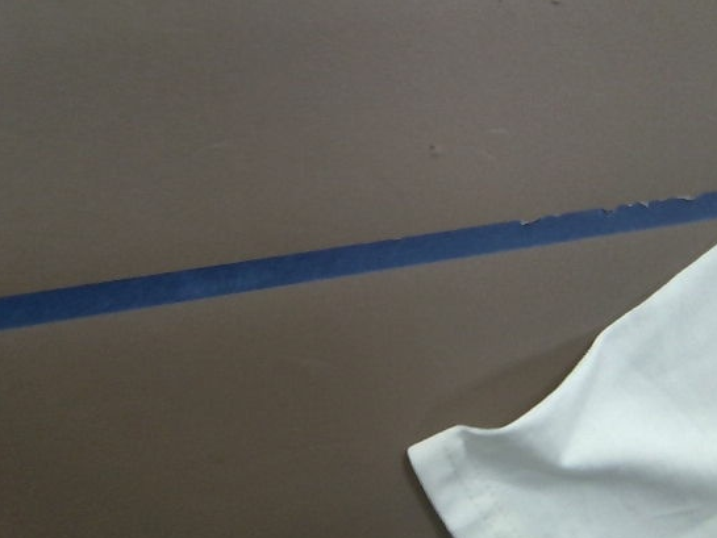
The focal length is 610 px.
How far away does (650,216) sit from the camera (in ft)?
0.731

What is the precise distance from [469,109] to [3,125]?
151 mm

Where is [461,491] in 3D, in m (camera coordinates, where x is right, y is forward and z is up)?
(0.035, 0.206, -0.075)

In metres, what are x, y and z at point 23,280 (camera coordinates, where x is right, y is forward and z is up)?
(-0.104, 0.188, -0.004)

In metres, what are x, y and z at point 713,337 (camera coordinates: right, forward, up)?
(0.130, 0.224, -0.025)

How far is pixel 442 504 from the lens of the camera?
0.205 meters

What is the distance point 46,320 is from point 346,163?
0.107 meters

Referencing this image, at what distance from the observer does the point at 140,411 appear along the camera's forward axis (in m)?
0.192

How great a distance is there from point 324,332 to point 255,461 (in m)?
0.047

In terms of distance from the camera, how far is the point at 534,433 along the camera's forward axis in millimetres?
205

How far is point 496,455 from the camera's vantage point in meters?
0.205

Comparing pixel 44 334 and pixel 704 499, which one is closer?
pixel 44 334

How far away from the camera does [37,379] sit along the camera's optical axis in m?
0.187

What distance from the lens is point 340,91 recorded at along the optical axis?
0.676ft

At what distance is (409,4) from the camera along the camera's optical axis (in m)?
0.211

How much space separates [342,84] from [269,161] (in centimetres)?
3.6

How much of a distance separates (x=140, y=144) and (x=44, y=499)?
0.114 meters

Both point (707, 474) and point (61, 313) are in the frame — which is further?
point (707, 474)

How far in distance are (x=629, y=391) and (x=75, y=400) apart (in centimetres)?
18.6

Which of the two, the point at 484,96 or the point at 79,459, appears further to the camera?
the point at 484,96

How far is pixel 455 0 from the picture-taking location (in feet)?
0.702
